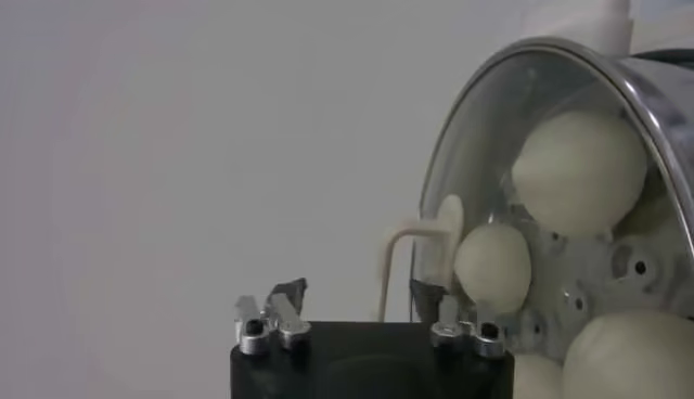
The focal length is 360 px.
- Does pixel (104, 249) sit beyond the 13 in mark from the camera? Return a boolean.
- True
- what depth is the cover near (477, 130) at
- About 10.8 in.
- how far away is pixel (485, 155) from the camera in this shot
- About 11.5 in.
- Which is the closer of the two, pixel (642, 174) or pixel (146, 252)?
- Pixel (642, 174).
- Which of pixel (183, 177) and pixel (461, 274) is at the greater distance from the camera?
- Pixel (183, 177).
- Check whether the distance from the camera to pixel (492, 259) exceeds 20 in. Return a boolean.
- False
